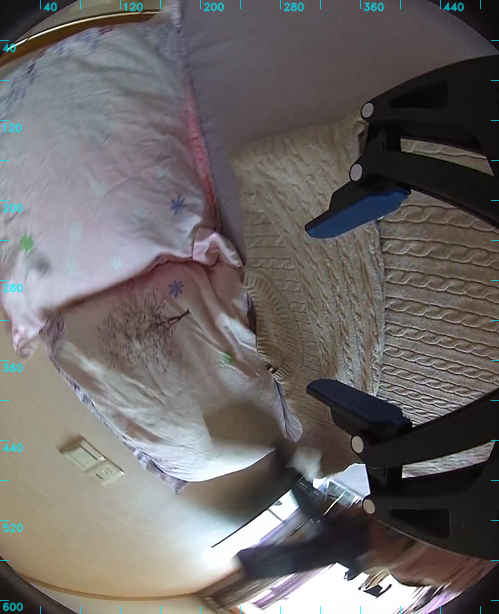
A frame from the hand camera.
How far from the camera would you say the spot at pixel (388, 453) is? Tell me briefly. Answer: Its depth is about 6.1 cm.
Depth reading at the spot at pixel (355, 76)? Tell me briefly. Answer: Depth: 14.8 cm.
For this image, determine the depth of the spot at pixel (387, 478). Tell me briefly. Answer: About 6.2 cm.
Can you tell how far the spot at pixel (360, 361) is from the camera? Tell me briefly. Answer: Maybe 31.7 cm.
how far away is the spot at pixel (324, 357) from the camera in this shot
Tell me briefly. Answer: I'd say 36.8 cm.
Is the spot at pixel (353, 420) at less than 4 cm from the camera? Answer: No.
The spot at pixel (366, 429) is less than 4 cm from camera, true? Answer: No.
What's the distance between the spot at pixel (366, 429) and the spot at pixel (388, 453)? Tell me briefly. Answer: Around 1.3 cm.
